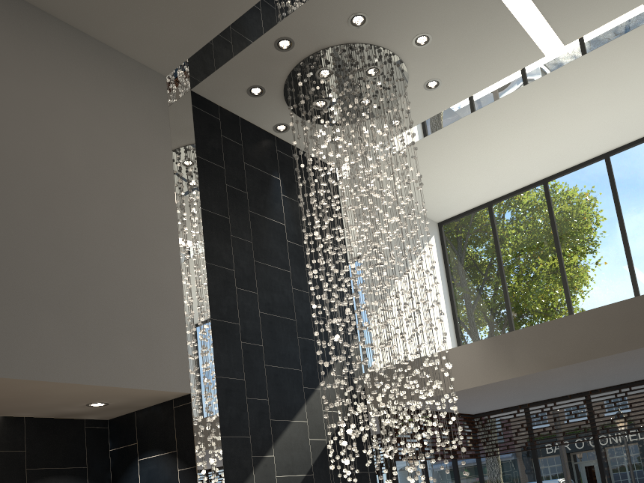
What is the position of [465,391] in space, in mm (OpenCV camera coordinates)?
(1636, 1679, 7153)

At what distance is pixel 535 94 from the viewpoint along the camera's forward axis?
7.75m

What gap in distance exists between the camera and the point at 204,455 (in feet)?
17.7

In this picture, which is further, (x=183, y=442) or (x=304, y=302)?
(x=304, y=302)

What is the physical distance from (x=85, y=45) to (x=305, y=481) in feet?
14.6

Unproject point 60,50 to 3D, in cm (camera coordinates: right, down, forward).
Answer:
(-216, -153, 589)

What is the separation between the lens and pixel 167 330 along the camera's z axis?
18.4ft

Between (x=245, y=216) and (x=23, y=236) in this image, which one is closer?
(x=23, y=236)

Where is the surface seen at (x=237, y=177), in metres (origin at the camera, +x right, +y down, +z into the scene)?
(-0.88, -0.64, 7.10)

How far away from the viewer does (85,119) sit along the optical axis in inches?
229

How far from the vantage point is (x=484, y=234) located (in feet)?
32.9

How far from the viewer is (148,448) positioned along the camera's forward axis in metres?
5.75

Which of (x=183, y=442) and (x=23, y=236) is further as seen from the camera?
(x=183, y=442)

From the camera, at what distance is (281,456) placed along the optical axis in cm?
608

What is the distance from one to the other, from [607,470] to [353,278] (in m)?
4.44

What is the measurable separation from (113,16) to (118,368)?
9.83ft

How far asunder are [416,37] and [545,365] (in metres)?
3.45

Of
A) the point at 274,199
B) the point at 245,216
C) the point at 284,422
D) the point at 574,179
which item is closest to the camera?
the point at 284,422

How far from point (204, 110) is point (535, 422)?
5.89 m

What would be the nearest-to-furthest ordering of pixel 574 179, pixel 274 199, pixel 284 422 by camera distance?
1. pixel 284 422
2. pixel 274 199
3. pixel 574 179

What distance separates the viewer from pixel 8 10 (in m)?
5.64

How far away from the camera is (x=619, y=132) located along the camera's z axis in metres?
8.71

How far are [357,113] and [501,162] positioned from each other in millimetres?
2813
